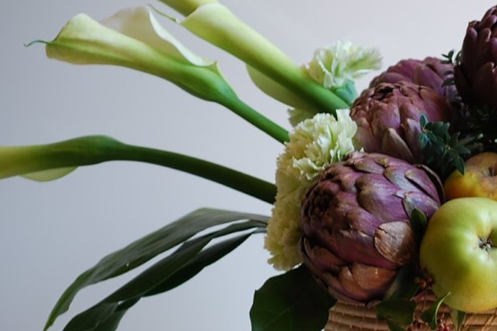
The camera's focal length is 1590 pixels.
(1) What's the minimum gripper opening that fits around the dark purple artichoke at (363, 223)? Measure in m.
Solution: 0.095
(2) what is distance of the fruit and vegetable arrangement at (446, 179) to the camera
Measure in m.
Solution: 1.068
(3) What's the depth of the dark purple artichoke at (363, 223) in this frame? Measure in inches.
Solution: 39.4
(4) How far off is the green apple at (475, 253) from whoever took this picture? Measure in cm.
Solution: 97.7
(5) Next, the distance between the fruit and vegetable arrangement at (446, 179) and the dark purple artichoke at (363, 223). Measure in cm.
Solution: 9.1
